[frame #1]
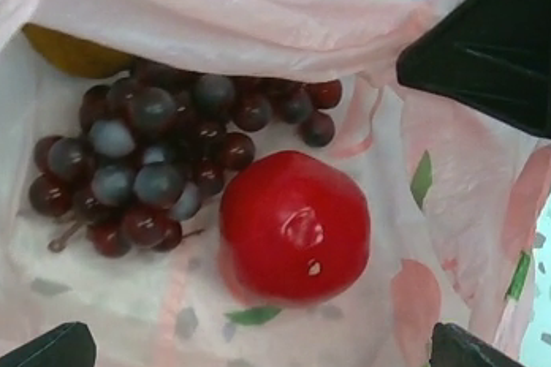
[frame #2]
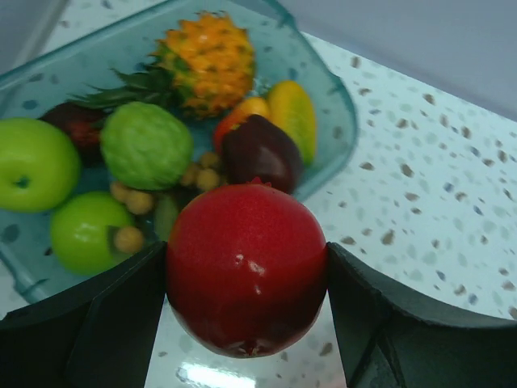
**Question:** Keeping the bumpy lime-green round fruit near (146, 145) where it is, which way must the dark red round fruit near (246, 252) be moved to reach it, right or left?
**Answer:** Left

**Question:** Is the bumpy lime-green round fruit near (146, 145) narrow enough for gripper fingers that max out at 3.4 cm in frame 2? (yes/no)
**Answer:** No

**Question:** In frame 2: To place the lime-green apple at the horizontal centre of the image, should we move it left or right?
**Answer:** Right

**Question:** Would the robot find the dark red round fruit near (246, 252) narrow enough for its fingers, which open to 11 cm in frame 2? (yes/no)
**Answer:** Yes

